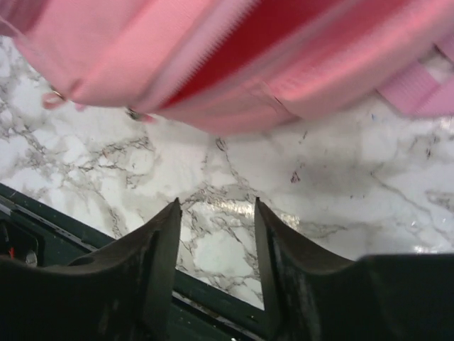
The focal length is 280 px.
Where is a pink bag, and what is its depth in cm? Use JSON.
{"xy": [135, 67], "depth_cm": 11.5}
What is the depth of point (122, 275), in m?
0.07
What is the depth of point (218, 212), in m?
0.24
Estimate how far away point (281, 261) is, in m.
0.08
